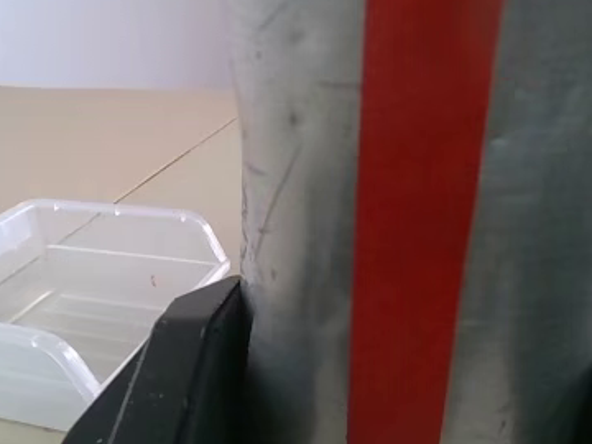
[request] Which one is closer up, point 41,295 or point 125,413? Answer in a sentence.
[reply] That's point 125,413.
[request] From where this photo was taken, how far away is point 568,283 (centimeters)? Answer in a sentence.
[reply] The depth is 6.4cm.
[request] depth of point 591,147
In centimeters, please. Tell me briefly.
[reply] Somewhere near 5.9cm.
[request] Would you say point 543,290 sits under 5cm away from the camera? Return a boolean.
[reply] false
